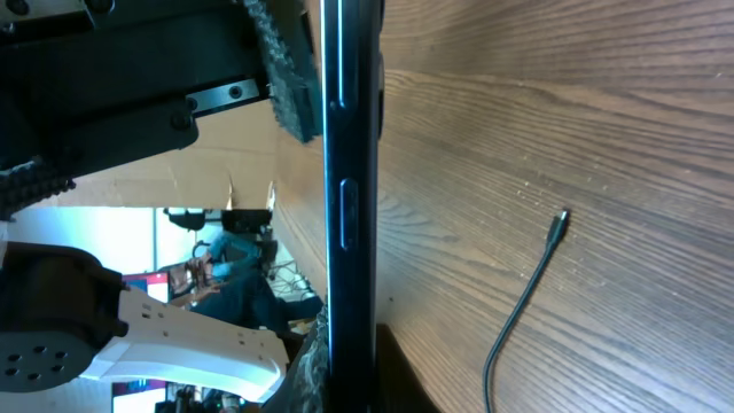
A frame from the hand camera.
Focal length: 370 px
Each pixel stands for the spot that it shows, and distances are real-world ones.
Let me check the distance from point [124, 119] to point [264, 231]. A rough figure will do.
144 in.
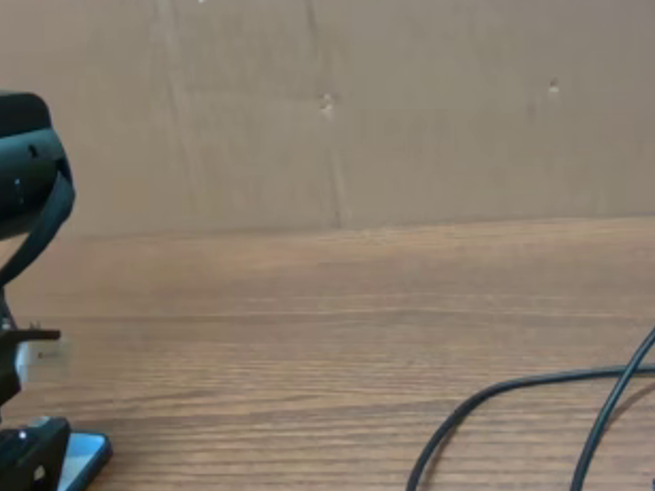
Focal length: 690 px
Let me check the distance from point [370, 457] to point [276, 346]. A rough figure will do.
5 in.
